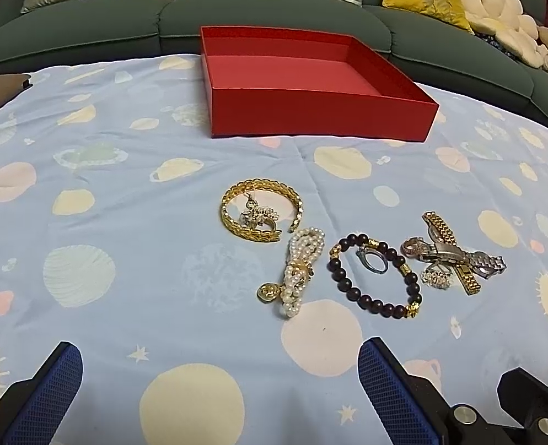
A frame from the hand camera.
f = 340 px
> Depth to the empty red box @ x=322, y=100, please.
The distance between the lens and the empty red box @ x=322, y=100 is 29.9 cm.
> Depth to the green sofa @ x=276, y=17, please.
The distance between the lens and the green sofa @ x=276, y=17 is 88.0 cm.
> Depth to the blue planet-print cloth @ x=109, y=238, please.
The distance between the lens and the blue planet-print cloth @ x=109, y=238 is 21.1 cm.
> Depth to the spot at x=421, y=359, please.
The distance between the lens and the spot at x=421, y=359 is 17.9 cm.
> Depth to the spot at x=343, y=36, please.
The distance between the lens and the spot at x=343, y=36 is 47.5 cm.
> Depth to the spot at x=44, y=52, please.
The distance between the lens and the spot at x=44, y=52 is 78.3 cm.
